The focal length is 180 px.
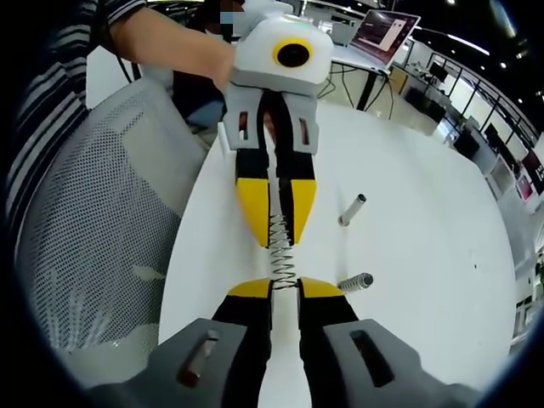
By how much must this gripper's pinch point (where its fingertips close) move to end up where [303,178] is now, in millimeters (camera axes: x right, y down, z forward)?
(13, -78, 6)

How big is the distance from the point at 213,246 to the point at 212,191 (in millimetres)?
81

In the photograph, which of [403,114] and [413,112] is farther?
[413,112]

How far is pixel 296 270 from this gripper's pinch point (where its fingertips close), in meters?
0.07

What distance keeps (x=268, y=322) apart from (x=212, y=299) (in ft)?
0.42

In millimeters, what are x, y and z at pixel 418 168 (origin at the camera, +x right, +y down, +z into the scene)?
(343, -79, 344)

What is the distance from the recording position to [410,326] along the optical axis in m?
0.15

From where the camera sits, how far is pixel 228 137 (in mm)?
119

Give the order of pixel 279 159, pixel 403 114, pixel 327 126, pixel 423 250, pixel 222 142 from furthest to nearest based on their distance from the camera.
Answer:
pixel 403 114 → pixel 327 126 → pixel 423 250 → pixel 279 159 → pixel 222 142

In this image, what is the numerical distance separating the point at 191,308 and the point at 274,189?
7.47 inches

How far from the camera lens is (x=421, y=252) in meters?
0.22

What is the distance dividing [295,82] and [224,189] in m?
0.17

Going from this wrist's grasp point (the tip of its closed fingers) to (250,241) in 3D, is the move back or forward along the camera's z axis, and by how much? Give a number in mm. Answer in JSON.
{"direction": "forward", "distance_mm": 82}

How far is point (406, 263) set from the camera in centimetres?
20.6

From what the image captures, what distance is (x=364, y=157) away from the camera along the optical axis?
327 millimetres

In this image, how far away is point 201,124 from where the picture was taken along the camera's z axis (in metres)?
0.86

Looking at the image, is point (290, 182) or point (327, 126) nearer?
point (290, 182)

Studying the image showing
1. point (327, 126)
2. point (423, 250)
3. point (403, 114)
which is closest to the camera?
point (423, 250)

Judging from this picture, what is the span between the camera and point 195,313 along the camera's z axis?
0.492 ft

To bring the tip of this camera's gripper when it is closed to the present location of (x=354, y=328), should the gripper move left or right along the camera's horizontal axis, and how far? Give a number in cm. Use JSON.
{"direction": "right", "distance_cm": 2.3}

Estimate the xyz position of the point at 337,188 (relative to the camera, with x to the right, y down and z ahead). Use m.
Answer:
(0.090, -0.019, 0.270)

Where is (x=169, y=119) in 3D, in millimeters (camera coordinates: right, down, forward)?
(-158, -116, 203)

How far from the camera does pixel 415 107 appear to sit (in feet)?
10.25

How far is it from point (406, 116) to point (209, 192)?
378.1 centimetres

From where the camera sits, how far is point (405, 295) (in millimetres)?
177

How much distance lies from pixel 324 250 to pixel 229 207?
13.3 centimetres

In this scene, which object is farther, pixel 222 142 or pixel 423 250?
pixel 423 250
